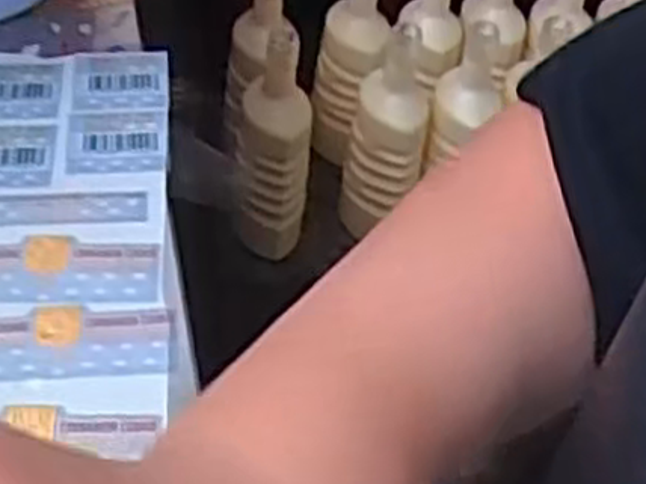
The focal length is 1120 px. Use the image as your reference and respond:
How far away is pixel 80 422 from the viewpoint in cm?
41.2

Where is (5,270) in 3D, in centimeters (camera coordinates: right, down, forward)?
(-13.3, 1.2, 46.3)

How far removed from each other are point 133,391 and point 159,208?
0.100 m

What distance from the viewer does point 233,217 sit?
1184 mm

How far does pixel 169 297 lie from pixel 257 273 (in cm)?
79.3

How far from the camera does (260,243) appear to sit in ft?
4.039

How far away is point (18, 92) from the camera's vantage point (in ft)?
1.770

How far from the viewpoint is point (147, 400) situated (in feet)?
1.380

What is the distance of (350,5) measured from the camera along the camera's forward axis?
3.951ft

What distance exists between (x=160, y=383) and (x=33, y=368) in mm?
49

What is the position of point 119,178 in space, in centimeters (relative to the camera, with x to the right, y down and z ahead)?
(-9.3, -2.9, 50.5)

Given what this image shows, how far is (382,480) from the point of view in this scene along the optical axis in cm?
26.0

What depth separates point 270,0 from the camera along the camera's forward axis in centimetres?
117.0

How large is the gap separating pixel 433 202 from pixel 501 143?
0.034 meters

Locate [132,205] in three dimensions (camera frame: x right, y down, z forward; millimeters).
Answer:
(-85, -16, 494)

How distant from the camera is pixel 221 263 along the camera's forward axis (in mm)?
1218
